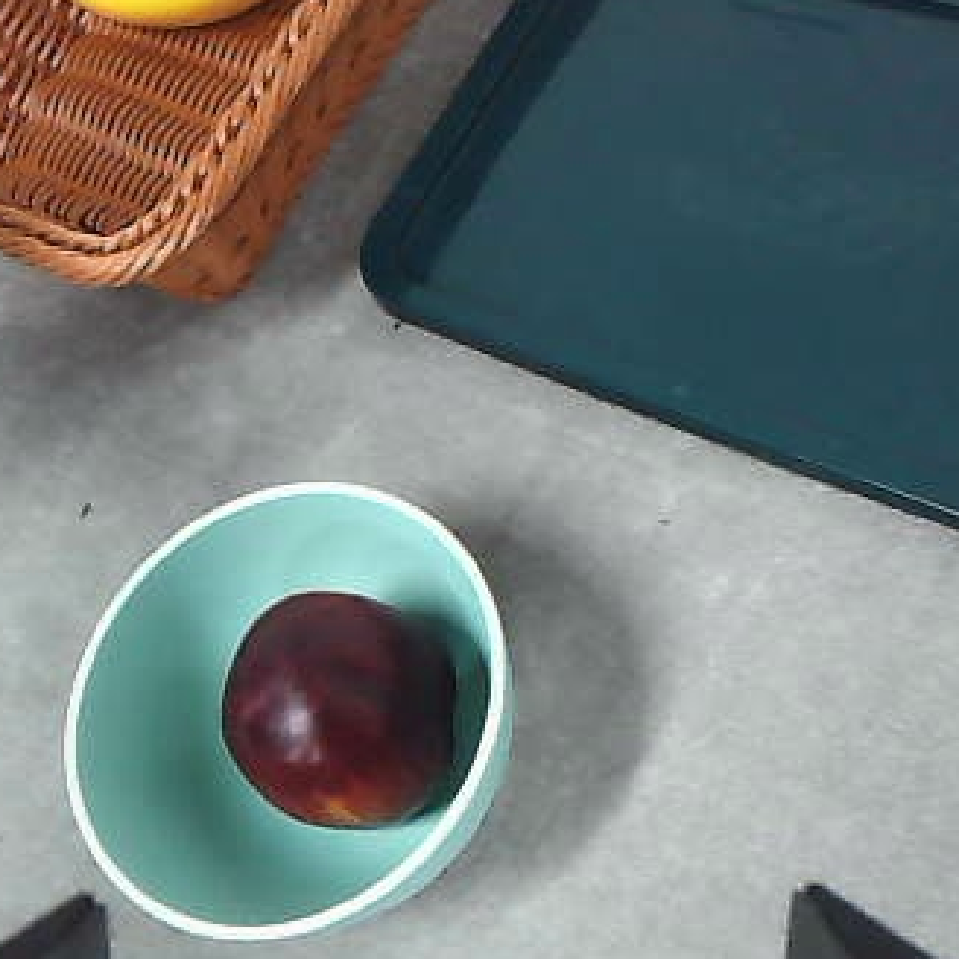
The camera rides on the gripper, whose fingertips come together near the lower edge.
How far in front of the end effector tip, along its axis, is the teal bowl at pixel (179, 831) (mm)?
190 millimeters

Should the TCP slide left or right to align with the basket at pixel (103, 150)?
left

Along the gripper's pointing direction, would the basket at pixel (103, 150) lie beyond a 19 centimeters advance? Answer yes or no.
yes

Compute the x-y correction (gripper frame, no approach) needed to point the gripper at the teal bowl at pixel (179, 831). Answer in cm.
left 6.9 centimeters / down 10.1 centimeters

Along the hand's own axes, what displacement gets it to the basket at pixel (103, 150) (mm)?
left 128 millimeters / up 56 millimeters / forward 417 millimeters

